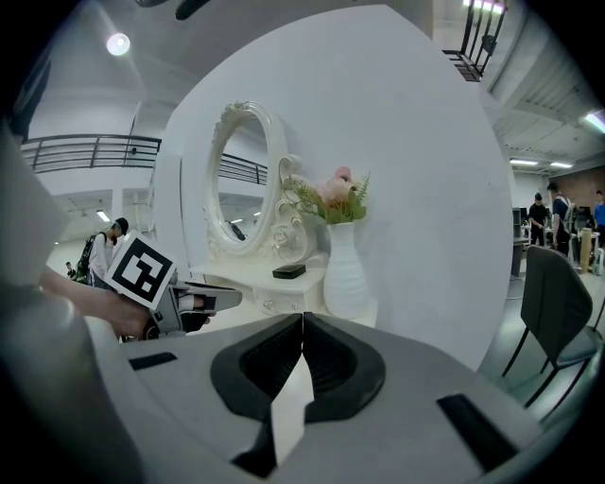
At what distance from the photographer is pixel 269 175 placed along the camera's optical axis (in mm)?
405

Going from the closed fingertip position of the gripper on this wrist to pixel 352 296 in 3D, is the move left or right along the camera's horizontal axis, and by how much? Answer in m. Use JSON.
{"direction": "right", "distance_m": 0.102}

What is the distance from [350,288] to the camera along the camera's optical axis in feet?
0.866

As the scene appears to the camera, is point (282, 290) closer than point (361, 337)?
No

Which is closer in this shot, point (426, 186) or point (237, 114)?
point (426, 186)

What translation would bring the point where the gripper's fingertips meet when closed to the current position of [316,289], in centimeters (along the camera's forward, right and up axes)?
(19.6, 3.5, -5.1)

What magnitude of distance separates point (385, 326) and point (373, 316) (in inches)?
5.82

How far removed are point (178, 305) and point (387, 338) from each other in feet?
0.711

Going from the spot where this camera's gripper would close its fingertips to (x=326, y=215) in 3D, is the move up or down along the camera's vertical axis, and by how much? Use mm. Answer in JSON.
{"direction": "up", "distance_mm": 105}

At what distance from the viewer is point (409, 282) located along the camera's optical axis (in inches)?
12.39

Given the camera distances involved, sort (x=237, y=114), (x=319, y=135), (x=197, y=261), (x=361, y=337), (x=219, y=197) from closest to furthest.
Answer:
(x=361, y=337) → (x=319, y=135) → (x=237, y=114) → (x=219, y=197) → (x=197, y=261)

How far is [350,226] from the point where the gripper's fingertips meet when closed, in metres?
0.206

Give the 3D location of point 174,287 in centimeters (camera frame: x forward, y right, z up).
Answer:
(13.3, -15.5, -5.5)

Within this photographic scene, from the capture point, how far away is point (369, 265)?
1.189ft

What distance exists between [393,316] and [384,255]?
181 mm

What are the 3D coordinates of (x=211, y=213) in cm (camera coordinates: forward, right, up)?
(65.2, -47.3, 14.9)

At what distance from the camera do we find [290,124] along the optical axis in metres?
0.419

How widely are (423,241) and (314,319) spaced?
13.91 inches

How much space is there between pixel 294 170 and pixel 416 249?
387 millimetres

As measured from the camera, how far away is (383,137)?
0.297 m

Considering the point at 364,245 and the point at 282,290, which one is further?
the point at 364,245

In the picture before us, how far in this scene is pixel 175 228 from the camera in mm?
1018

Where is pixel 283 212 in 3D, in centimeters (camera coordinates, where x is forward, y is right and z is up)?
(40.9, -6.0, 8.8)

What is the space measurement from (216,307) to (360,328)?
0.629 feet

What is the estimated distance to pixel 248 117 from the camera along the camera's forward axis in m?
0.464

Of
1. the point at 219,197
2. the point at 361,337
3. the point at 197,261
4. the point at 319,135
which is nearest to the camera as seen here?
the point at 361,337

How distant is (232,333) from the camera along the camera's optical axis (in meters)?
0.069
